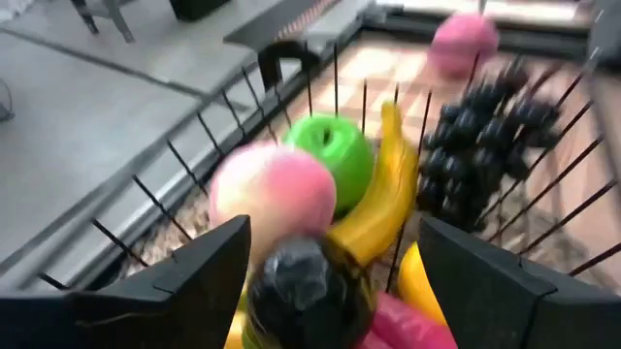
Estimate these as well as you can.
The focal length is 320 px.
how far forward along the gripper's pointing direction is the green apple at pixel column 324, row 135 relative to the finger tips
5.8 in
